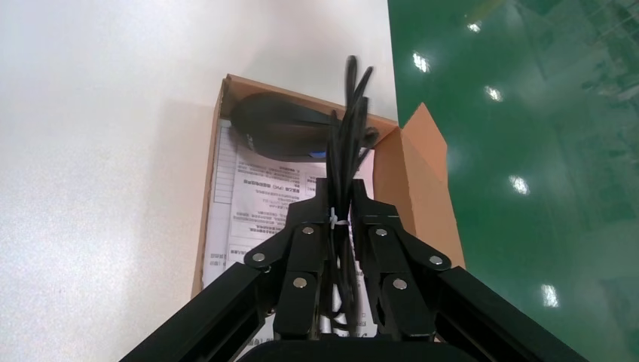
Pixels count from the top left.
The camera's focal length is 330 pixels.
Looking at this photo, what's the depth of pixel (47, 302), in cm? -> Roughly 20.8cm.
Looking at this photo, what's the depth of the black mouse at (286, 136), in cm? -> Roughly 25.9cm.
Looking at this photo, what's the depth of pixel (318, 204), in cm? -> Roughly 13.0cm.
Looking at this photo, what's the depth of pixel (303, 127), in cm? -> Roughly 25.3cm.
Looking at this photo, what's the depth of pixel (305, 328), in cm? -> Roughly 7.4cm.
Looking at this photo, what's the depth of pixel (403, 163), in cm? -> Roughly 31.2cm.
